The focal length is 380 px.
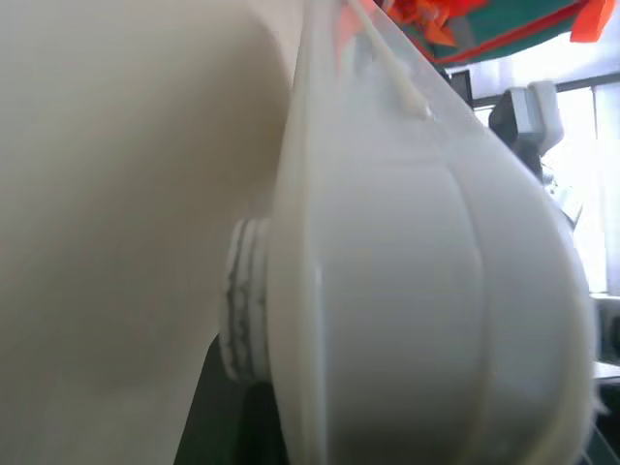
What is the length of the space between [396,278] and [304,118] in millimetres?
33

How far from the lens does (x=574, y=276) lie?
0.054 meters

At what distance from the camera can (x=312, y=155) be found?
6.2cm

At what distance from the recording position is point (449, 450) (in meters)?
0.054

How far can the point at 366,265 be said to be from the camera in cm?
5.4

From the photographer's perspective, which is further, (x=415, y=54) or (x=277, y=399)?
(x=415, y=54)

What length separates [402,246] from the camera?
0.055m

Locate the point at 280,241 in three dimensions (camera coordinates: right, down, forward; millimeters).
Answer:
(-5, 1, 61)

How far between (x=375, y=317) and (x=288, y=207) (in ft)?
0.071

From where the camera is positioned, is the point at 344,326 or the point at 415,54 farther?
the point at 415,54

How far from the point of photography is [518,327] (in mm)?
52

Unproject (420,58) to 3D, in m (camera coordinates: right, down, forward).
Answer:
(0.023, -0.036, 0.078)

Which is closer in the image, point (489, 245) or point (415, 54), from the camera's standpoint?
point (489, 245)

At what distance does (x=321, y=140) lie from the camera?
0.064m

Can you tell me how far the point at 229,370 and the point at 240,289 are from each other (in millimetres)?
13

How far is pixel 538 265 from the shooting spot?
5.4 cm

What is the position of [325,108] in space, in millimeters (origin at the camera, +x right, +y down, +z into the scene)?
(3, -23, 69)

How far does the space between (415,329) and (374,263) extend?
0.011 meters

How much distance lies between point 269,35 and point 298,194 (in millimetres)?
192

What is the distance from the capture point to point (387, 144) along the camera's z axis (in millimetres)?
64
